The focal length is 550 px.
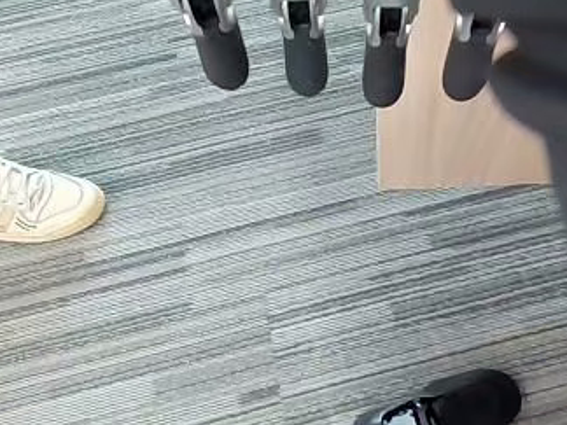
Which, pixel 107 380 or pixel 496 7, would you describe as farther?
pixel 107 380

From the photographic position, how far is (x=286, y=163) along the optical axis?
2.328ft

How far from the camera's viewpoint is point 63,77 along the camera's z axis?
2.692 ft

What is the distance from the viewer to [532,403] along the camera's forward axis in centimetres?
54.9

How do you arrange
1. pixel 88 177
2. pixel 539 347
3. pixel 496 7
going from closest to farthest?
pixel 496 7
pixel 539 347
pixel 88 177

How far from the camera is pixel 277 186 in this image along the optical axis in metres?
0.698

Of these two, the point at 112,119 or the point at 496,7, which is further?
the point at 112,119

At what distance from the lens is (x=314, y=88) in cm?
20.1

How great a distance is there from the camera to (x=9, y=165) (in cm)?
69.3

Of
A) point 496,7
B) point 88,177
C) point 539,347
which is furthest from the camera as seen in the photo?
point 88,177

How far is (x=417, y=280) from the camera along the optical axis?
0.618 metres

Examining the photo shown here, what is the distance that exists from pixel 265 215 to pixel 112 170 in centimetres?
21.9

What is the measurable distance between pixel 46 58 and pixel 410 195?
57.5 cm

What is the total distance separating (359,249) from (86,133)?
16.18 inches

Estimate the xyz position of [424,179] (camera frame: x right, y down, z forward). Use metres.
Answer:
(0.163, -0.038, 0.621)

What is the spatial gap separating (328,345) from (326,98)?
33.2cm

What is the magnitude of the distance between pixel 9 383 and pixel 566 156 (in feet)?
2.287

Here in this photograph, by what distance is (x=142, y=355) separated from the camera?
0.632m

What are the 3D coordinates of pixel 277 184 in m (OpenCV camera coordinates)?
(-0.007, -0.036, 0.698)

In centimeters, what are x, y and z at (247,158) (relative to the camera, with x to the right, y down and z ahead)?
(-4.6, -7.1, 72.1)

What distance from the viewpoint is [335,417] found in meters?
0.574

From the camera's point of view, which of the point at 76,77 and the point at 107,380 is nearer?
the point at 107,380

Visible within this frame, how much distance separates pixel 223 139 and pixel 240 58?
57.7 cm
